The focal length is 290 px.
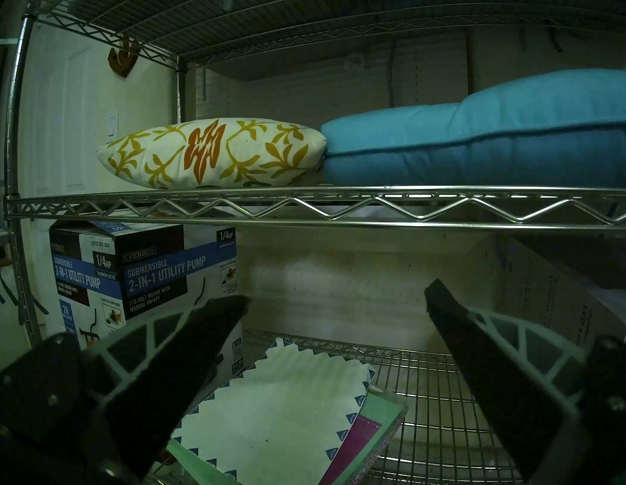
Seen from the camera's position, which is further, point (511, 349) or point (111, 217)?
point (111, 217)

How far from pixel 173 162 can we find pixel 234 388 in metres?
0.375

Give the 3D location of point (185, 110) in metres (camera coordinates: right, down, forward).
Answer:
(-0.352, -0.357, 0.752)

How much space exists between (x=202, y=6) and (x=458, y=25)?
0.515 meters

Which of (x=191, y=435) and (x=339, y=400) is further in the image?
(x=339, y=400)

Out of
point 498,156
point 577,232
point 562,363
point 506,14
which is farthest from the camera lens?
point 506,14

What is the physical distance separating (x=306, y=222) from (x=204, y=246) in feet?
1.097

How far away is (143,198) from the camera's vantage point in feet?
0.852

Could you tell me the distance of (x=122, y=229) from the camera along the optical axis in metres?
0.364

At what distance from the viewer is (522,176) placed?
194mm

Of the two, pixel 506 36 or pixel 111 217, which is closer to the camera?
pixel 111 217

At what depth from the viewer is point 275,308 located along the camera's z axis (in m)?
0.853

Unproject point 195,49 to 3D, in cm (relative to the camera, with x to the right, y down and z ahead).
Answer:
(-30.0, -47.7, 65.7)

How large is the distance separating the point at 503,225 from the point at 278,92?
0.795 metres

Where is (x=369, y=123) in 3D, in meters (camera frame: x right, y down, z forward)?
(0.057, -0.123, 0.284)

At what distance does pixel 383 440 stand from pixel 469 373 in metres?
0.391

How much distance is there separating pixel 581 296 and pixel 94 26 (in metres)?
0.923

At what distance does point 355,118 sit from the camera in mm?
304

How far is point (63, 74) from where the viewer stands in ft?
3.608

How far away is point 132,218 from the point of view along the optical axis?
0.261 meters

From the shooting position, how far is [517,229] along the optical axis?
15.6 cm

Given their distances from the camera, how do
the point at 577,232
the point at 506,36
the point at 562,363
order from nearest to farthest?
the point at 562,363
the point at 577,232
the point at 506,36

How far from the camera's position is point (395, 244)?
2.265ft
